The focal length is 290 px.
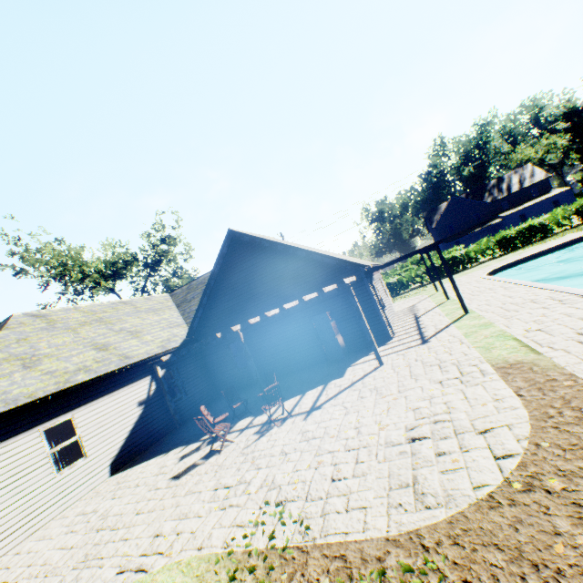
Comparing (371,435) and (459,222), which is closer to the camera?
(371,435)

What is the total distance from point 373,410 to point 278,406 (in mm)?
4209

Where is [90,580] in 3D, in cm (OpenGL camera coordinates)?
(-346, -498, -502)

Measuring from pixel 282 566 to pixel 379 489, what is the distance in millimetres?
1637

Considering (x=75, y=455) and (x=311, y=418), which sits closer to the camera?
(x=311, y=418)

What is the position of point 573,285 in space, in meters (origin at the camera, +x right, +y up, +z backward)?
(18.54, 0.39, -19.17)

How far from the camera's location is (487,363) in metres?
6.88

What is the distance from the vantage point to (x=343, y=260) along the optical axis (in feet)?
41.8

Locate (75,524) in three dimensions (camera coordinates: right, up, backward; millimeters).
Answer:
(-5619, -6044, -7570)

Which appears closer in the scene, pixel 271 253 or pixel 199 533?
pixel 199 533

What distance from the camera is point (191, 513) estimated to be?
580 cm

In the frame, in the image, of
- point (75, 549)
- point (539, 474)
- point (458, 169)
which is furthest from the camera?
point (458, 169)

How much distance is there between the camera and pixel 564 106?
146 ft

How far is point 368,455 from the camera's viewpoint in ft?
17.2

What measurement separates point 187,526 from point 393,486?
3932mm

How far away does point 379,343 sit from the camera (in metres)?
13.0

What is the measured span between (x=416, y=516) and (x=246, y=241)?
42.6 ft

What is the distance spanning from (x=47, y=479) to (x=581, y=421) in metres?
12.9

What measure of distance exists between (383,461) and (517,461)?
6.21ft

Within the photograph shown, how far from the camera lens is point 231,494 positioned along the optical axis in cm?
588

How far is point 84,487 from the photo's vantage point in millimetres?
9477

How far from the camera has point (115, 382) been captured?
38.3ft

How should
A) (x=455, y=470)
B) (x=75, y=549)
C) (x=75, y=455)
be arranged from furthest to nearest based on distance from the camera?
(x=75, y=455), (x=75, y=549), (x=455, y=470)
